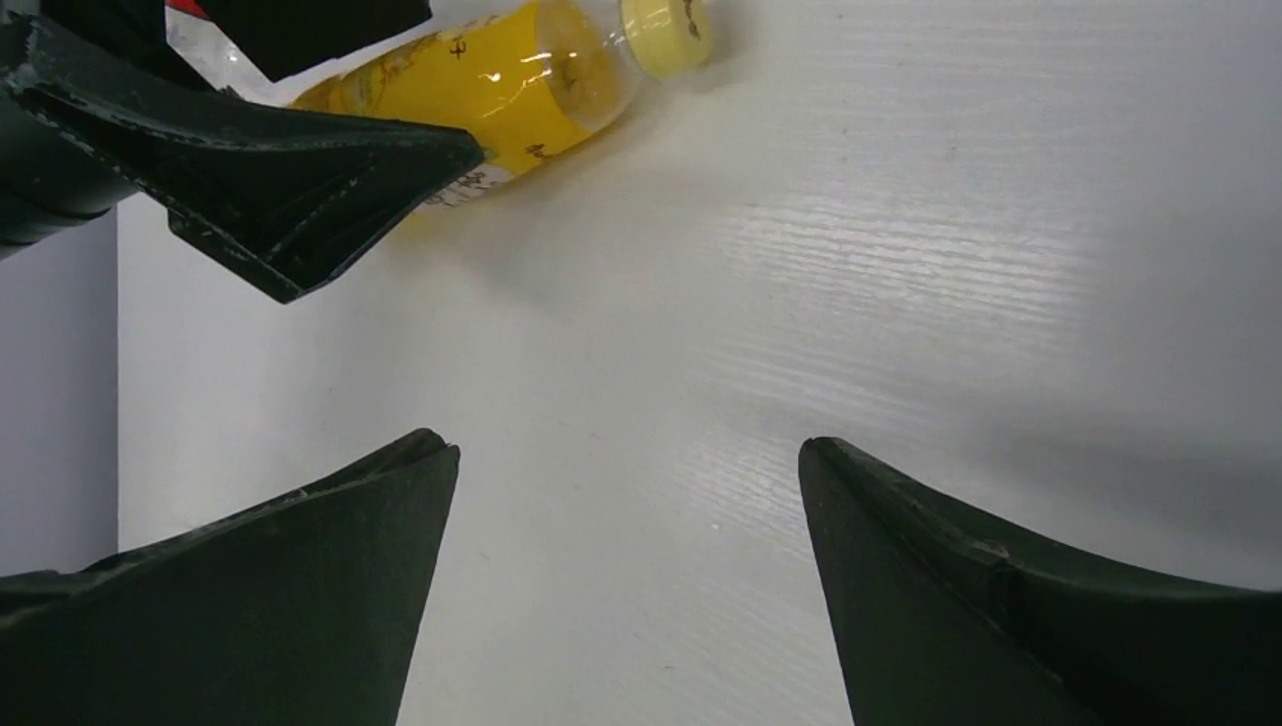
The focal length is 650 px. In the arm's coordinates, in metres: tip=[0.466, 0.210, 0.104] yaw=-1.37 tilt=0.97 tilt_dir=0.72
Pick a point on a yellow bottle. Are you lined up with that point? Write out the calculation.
Yellow bottle: pixel (526, 76)
Going straight down, the gripper lands at: (782, 398)
Gap right in the picture ≈ -0.072 m
Gap up in the picture ≈ 0.107 m
Picture right, in the arm's axes = (cos(yaw), sin(yaw)) = (cos(-1.37), sin(-1.37)) = (0.199, -0.980)
Picture up, in the arm's axes = (-sin(yaw), cos(yaw)) = (0.980, 0.199)
Move = gap right * picture right + gap up * picture up = -0.072 * (0.199, -0.980) + 0.107 * (0.980, 0.199) = (0.091, 0.092) m
Target = tip + move = (0.466, 0.210) + (0.091, 0.092) = (0.557, 0.302) m
Distance to move = sqrt(0.091^2 + 0.092^2) = 0.129 m
Lined up (within 0.02 m)? 0.129 >= 0.02, so no
